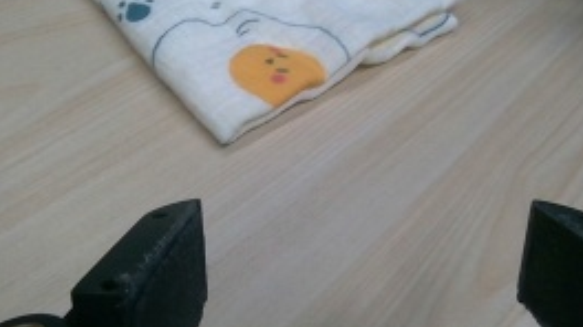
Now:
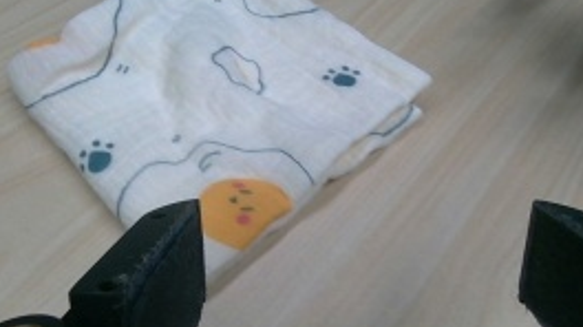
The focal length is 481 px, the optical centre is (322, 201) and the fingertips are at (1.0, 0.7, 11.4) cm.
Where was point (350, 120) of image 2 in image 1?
[388, 12]
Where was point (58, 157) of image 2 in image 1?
[94, 12]
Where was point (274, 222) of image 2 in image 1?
[307, 89]
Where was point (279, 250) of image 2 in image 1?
[309, 118]
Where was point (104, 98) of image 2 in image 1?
out of view
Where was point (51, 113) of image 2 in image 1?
out of view
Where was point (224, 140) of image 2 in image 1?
[263, 11]
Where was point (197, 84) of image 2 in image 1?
out of view
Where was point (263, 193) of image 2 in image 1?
[299, 60]
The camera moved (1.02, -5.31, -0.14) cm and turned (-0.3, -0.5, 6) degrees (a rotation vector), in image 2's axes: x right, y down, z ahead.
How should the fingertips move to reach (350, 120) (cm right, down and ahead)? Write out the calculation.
In image 1: (388, 12)
Lens distortion: small
Corrected for the turn = (388, 12) rotated by (0.3, 0.5, -6) degrees = (372, 3)
Disparity in y = 3 - 120 = -117 px
Pixels from centre = 3 - 201 = -198 px
Depth = (focal length · move down - pixels from centre · move ahead) / disparity = (481 · (-5.31) - (-198) · (-0.14)) / (-117) = (-2554.11 - 27.72) / (-117) = -2581.83 / (-117) = 22.1 cm
Right of the camera = (x - centre x) · depth / focal length = (350 - 322) · 22.1 / 481 = 1.3 cm
Down from the camera = (y - centre y) · depth / focal length = (120 - 201) · 22.1 / 481 = -3.7 cm
From the fingertips = (right, down, depth) - fingertips = (1.3, -3.7, 22.1) - (1.0, 0.7, 11.4) = (0.3, -4.4, 10.7) cm
Between the fingers? no
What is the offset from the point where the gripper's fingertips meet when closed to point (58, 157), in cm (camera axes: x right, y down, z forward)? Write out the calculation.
In image 1: (94, 12)
Lens distortion: small
Corrected for the turn = (94, 12) rotated by (0.3, 0.5, -6) degrees = (80, 35)
Disparity in y = 35 - 157 = -122 px
Pixels from centre = 35 - 201 = -166 px
Depth = (focal length · move down - pixels from centre · move ahead) / disparity = (481 · (-5.31) - (-166) · (-0.14)) / (-122) = (-2554.11 - 23.24) / (-122) = -2577.35 / (-122) = 21.1 cm
Right of the camera = (x - centre x) · depth / focal length = (58 - 322) · 21.1 / 481 = -11.6 cm
Down from the camera = (y - centre y) · depth / focal length = (157 - 201) · 21.1 / 481 = -1.9 cm
From the fingertips = (right, down, depth) - fingertips = (-11.6, -1.9, 21.1) - (1.0, 0.7, 11.4) = (-12.6, -2.6, 9.7) cm
Between the fingers? no
